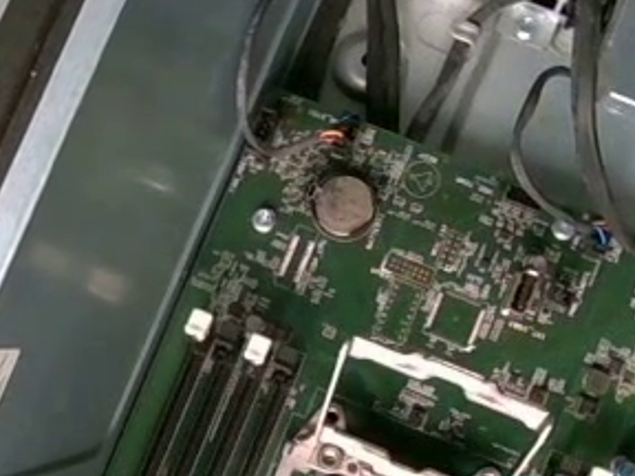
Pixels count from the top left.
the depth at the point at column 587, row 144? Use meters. about 0.230 m
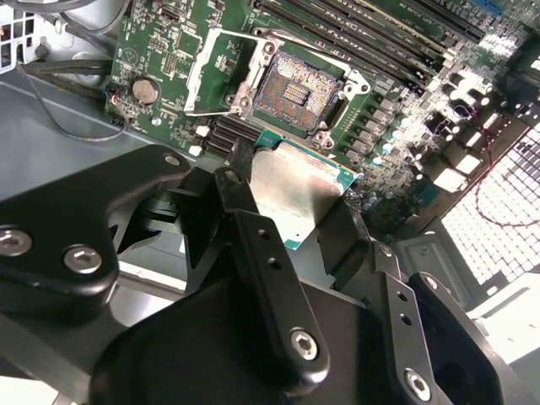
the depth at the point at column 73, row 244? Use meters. about 0.064 m
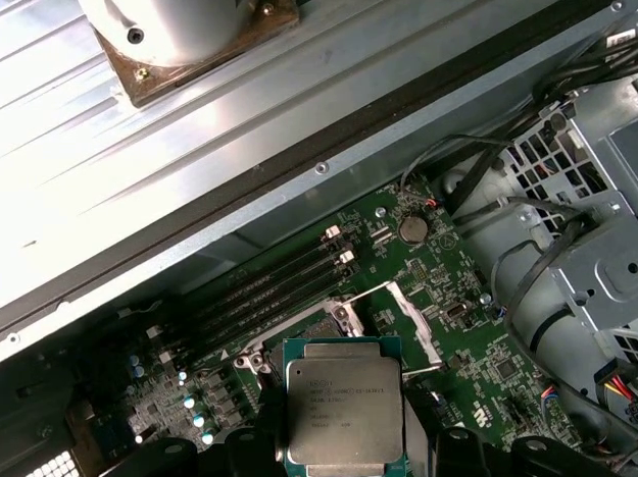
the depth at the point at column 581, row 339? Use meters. about 0.300 m
